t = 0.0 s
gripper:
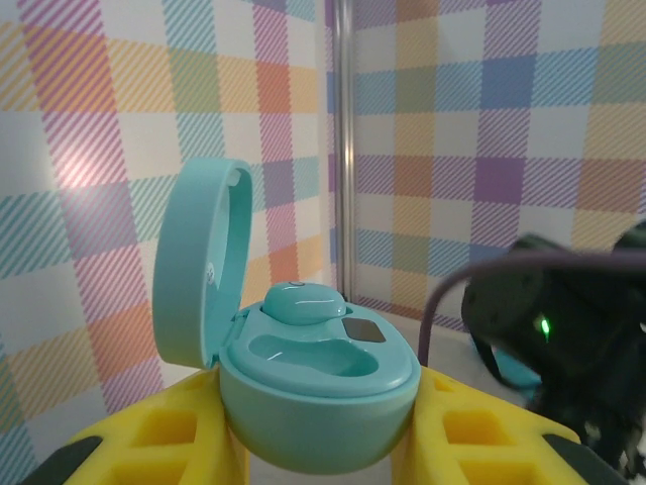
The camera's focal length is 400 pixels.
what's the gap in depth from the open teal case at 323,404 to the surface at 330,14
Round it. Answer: About 78 cm
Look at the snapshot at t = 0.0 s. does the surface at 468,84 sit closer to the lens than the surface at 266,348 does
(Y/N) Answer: N
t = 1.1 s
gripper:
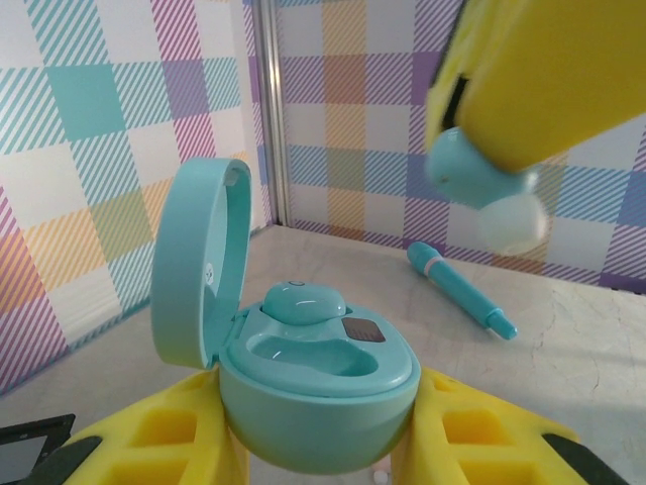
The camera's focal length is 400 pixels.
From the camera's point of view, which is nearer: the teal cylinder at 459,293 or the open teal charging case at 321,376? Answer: The open teal charging case
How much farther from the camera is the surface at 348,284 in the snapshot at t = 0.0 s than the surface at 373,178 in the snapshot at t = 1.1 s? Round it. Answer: 19 cm
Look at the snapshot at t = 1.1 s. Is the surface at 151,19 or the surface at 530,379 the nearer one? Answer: The surface at 530,379
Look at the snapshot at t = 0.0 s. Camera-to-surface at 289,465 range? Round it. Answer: About 7 cm
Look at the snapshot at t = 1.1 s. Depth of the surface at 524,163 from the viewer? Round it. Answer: About 7 cm
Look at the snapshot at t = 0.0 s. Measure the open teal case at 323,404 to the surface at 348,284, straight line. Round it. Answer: About 95 cm
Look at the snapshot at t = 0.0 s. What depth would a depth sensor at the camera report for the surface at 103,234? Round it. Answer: About 52 cm
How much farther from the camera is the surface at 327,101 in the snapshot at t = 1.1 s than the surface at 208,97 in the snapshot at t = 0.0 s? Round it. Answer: 18 cm
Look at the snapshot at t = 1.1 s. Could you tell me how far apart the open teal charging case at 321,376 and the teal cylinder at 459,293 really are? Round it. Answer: About 54 cm
